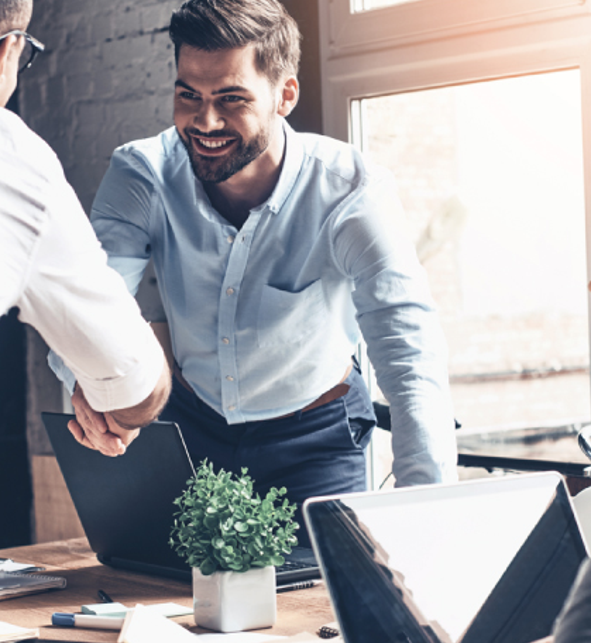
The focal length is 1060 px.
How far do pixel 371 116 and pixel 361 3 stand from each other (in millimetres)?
334

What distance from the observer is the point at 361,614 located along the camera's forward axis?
1073 millimetres

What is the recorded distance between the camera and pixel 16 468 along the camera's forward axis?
12.4 ft

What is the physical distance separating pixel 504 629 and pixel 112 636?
0.56 m

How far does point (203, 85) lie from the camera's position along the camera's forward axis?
2167mm

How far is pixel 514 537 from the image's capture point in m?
1.21

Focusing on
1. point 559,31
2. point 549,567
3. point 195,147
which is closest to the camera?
point 549,567

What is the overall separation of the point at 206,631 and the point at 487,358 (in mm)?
1989

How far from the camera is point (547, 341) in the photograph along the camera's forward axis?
2896mm

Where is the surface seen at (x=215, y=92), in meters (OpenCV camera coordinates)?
(-0.16, -0.47, 2.17)

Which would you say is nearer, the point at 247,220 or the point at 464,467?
the point at 247,220

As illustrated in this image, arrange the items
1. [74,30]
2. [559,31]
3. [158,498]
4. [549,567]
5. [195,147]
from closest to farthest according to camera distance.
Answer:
[549,567], [158,498], [195,147], [559,31], [74,30]

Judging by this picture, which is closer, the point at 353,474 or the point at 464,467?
the point at 353,474

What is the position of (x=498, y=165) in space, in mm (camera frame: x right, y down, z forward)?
(568, -436, 2989)

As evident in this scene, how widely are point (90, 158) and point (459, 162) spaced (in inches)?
51.1

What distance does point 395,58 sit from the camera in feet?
10.00

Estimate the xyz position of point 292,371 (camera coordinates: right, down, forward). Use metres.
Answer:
(-0.01, 0.11, 2.25)

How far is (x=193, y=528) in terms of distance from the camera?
1.47 metres

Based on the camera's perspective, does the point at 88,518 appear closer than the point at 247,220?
Yes

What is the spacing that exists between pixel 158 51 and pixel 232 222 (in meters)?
1.29

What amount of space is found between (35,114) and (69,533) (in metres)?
1.50

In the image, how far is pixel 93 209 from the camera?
7.50ft

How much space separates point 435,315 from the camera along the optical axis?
6.76ft
